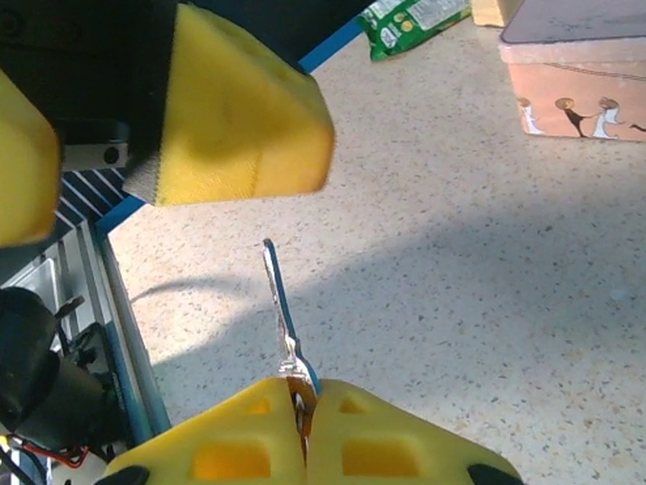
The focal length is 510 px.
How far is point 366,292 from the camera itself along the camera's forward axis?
0.386 meters

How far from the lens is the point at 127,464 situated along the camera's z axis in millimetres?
65

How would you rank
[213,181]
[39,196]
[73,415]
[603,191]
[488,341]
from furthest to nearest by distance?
[73,415] → [603,191] → [488,341] → [213,181] → [39,196]

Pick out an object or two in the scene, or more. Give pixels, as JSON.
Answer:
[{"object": "key", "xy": [281, 306]}]

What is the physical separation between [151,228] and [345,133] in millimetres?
246

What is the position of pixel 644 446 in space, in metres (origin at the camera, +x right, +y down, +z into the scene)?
(0.153, 0.097, 0.255)

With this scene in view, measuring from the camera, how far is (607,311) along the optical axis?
0.301m

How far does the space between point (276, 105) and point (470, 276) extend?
0.880 ft

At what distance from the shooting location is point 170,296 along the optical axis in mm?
485

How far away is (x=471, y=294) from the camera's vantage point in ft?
1.137

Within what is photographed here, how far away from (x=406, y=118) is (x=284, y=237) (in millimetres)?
167

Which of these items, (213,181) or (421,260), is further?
(421,260)

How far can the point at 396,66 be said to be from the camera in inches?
22.21

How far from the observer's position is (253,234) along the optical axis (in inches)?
19.27

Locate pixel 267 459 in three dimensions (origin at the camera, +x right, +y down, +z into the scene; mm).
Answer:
(-8, 29, 70)

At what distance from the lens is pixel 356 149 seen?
502 millimetres

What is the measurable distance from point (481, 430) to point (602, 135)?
0.229m

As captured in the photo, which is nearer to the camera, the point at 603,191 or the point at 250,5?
the point at 603,191
